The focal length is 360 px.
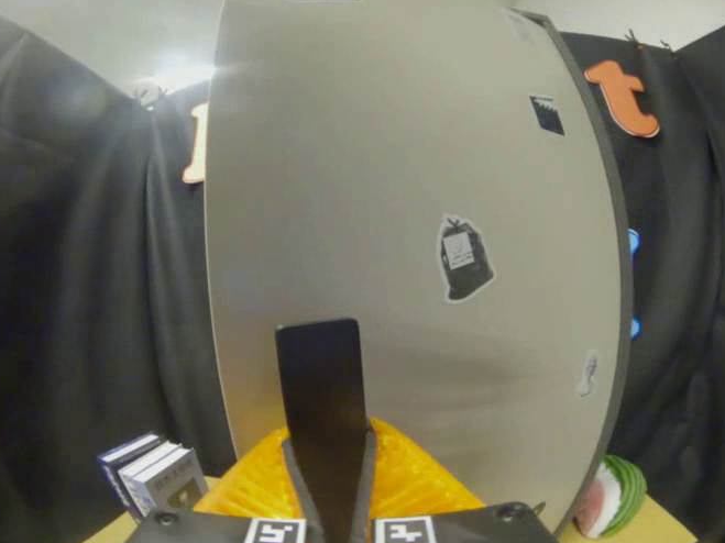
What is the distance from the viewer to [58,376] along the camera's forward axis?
54.8 centimetres

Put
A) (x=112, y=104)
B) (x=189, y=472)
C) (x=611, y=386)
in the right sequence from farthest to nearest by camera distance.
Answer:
(x=112, y=104) > (x=189, y=472) > (x=611, y=386)

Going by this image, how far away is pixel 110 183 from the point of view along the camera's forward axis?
808 millimetres

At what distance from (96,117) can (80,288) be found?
571 mm

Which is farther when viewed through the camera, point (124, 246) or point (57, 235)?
point (124, 246)

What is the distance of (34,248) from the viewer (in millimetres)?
541

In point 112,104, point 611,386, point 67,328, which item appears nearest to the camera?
point 611,386

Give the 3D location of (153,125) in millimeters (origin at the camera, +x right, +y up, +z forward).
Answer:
(-717, 587, 1005)

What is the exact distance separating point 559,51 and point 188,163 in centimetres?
103.4

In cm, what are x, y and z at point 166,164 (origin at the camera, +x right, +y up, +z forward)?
(-61.9, 39.7, 98.3)

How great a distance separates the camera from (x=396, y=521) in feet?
0.220

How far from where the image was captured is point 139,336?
842 millimetres

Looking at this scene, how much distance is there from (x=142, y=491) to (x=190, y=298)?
2.140ft

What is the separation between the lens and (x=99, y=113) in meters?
0.745

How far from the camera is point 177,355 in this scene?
0.917 meters

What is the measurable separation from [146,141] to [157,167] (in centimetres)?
13.8

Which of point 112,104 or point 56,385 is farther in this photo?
point 112,104

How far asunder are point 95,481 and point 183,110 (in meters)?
1.299

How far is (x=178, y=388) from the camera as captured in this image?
2.965 ft

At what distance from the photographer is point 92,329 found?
0.686 m

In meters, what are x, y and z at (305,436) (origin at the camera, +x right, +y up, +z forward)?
(-0.021, -0.071, 0.120)

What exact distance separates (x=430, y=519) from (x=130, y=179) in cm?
115.8
